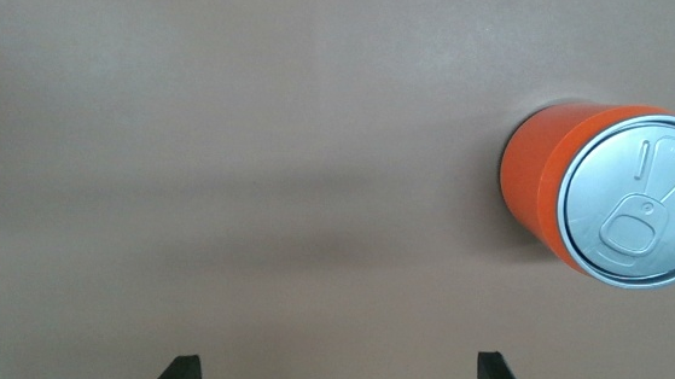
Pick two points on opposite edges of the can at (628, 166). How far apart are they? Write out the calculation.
Real size ≈ 16.5 cm
Endpoints: (582, 271), (655, 106)
Size in the image = √((655 - 582)² + (271 - 106)²) = 180 px
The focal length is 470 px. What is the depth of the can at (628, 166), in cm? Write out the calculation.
Distance from the camera = focal length · real size / size in the image = 470 · 16.5 / 180 = 43.1 cm
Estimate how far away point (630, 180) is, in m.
0.425
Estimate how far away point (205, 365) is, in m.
0.711
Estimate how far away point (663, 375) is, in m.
0.673
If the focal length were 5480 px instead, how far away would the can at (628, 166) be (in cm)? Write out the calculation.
Distance from the camera = focal length · real size / size in the image = 5480 · 16.5 / 180 = 502.3 cm
